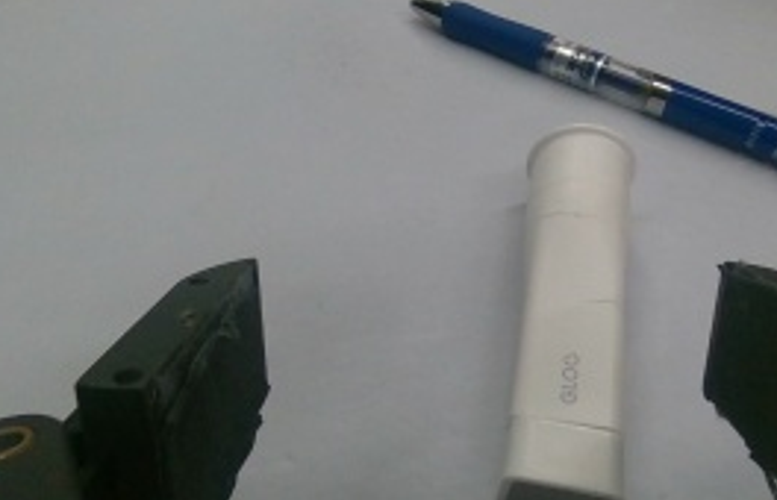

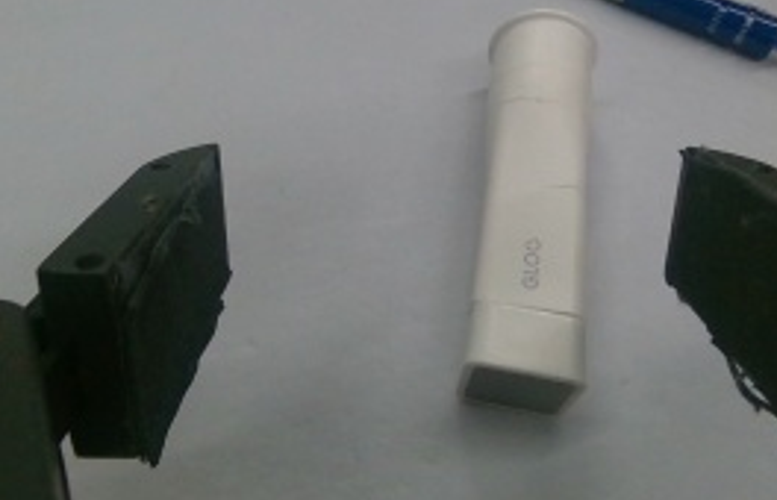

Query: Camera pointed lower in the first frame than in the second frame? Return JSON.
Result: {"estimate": "no"}
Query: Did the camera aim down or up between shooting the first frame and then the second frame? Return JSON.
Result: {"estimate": "down"}
